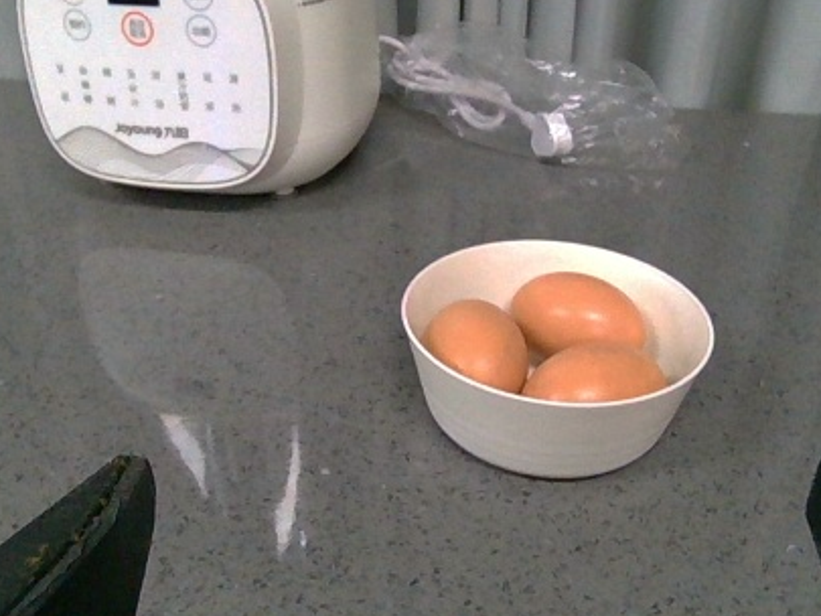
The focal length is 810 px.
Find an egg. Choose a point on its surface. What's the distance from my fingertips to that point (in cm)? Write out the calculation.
Where the fingertips would meet: pixel (464, 479), depth ≈ 10.0 cm
Egg: pixel (473, 337), depth ≈ 30.8 cm
Ahead = object depth - fingertip depth = 30.8 - 10.0 = 20.8 cm
Right of the fingertips ≈ 2.0 cm
Down from the fingertips ≈ -0.7 cm
Total distance = sqrt(ahead^2 + right^2 + down^2) = sqrt(20.8^2 + 2.0^2 + (-0.7)^2) = 20.9 cm
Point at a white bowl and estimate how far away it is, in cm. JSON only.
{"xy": [536, 438], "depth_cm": 28.1}
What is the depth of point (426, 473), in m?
0.303
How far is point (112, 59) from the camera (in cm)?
44.8
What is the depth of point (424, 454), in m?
0.311
